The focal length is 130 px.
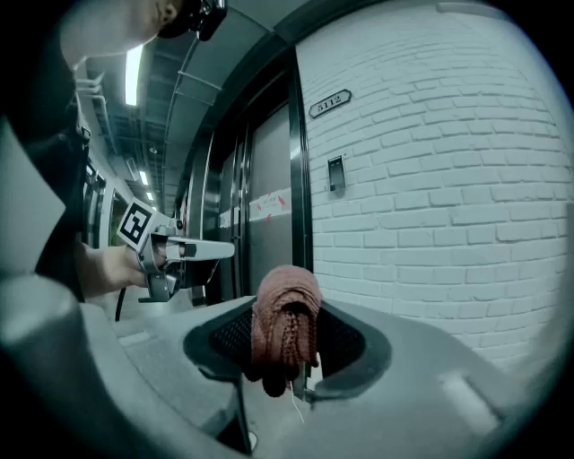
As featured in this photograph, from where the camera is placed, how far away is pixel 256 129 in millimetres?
1468

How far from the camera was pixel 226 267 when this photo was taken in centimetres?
176.5

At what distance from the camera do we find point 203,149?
2.19m

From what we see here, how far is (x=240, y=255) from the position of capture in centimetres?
134.4

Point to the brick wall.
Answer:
[448, 179]

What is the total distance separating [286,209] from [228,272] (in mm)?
1291

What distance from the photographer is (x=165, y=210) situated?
5.72 m

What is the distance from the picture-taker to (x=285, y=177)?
1.05 m

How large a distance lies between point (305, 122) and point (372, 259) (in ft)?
2.72

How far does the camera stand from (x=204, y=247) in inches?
7.14

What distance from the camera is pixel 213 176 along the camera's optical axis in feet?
7.05

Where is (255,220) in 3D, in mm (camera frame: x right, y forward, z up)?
(-323, 1323, 92)

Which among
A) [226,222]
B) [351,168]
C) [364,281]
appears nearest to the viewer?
[364,281]

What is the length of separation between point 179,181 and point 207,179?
2.85 meters

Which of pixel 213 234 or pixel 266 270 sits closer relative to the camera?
pixel 266 270

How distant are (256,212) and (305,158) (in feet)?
2.60

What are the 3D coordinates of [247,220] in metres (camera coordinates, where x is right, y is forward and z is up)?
(-0.428, 1.392, 0.097)

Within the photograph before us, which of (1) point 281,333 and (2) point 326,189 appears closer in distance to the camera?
(1) point 281,333

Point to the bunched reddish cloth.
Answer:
(285, 333)
